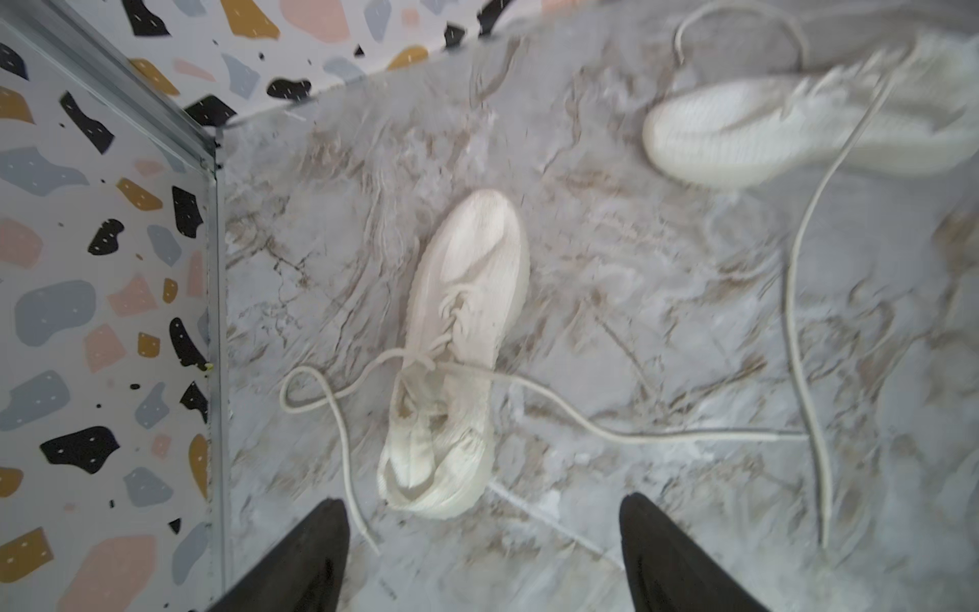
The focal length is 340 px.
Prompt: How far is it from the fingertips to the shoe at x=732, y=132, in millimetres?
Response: 321 mm

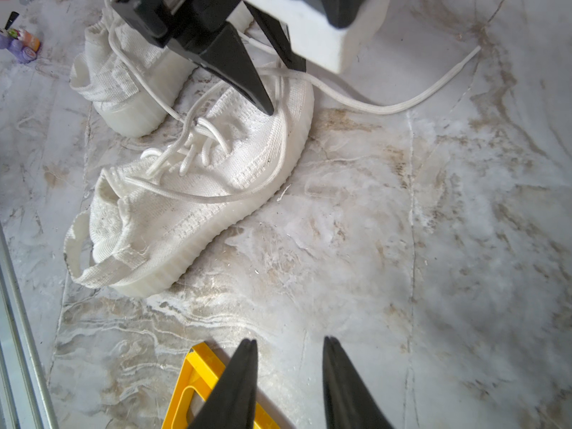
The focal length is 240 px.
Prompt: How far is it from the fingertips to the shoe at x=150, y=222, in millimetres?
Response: 137 mm

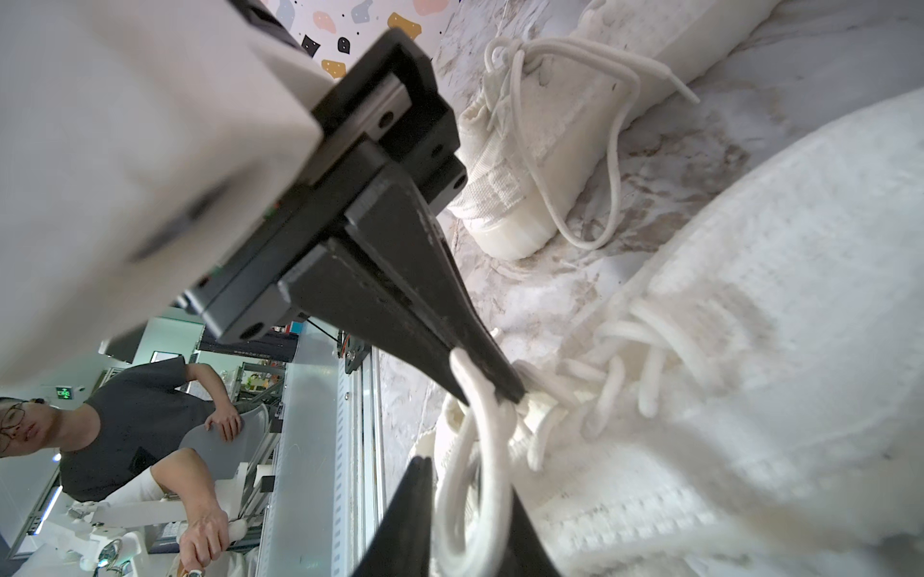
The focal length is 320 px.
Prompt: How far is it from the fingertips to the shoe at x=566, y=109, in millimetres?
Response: 162 mm

